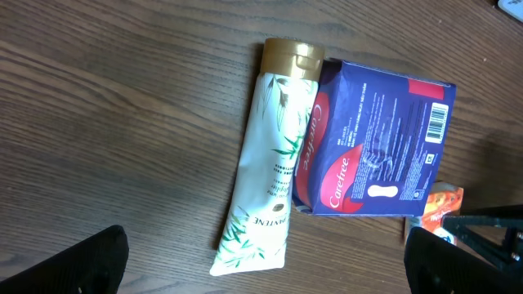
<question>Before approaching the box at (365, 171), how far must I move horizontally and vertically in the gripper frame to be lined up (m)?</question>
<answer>0.082 meters right, 0.037 meters down.</answer>
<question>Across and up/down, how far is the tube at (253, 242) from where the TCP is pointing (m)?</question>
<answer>0.007 meters left, 0.101 meters down.</answer>
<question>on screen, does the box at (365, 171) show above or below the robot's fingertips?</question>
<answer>Above.</answer>
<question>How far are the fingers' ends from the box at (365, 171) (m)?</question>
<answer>Approx. 0.142 meters.</answer>
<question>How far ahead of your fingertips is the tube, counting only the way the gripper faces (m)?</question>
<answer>Approx. 0.098 meters.</answer>
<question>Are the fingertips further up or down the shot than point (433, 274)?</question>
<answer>Up.</answer>
